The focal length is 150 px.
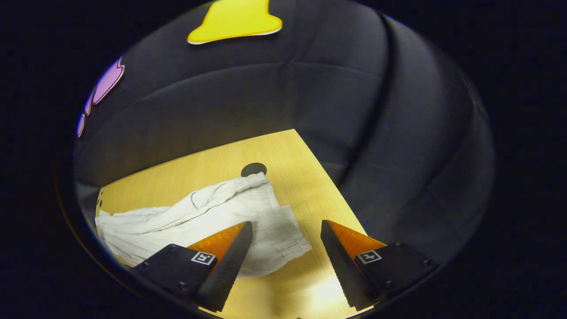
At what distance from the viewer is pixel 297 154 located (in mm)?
309

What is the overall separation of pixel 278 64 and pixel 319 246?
357 millimetres

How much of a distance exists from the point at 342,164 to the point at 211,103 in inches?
16.83

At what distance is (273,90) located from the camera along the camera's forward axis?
265mm

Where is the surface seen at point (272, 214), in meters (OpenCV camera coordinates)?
(-0.017, 0.084, 0.191)

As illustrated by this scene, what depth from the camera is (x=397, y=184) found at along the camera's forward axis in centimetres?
34.5

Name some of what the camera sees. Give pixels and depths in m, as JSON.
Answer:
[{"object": "desk", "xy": [283, 154], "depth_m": 0.310}, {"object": "trousers", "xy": [200, 216], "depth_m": 0.178}]

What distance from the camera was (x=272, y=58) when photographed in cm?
19.9

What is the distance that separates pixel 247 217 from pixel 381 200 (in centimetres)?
42.6

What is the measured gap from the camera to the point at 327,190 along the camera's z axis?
0.777ft

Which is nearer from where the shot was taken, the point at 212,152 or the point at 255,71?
the point at 255,71

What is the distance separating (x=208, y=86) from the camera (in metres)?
0.201

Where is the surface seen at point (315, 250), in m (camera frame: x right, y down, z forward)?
(0.041, 0.134, 0.154)

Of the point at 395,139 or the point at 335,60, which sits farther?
the point at 395,139

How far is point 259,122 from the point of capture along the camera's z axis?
32.7cm

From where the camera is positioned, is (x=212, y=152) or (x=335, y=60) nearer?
(x=335, y=60)

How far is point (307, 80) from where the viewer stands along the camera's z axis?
0.266 metres

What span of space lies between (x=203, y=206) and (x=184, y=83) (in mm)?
249
